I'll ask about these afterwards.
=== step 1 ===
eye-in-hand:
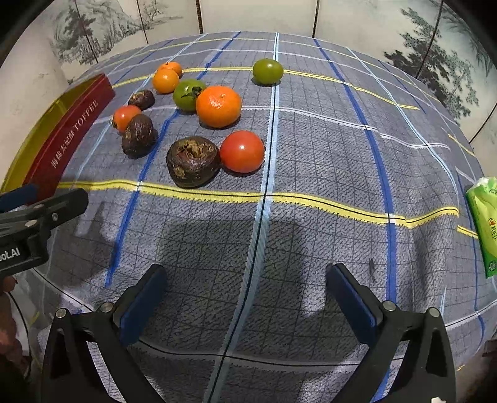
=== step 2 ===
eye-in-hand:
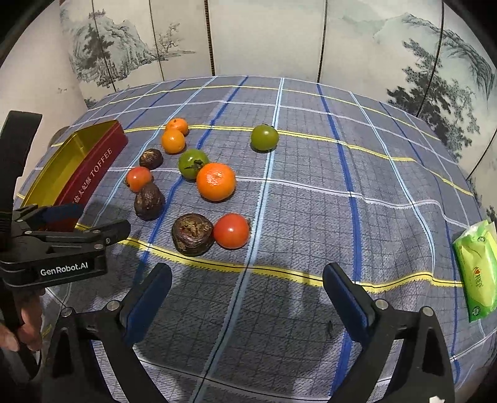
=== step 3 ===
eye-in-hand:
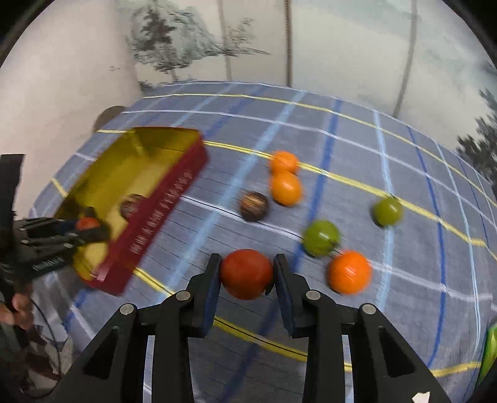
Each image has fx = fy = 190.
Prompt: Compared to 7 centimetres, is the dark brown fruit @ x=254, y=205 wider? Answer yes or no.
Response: no

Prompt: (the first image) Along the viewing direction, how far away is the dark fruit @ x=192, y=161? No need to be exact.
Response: That's 12 centimetres.

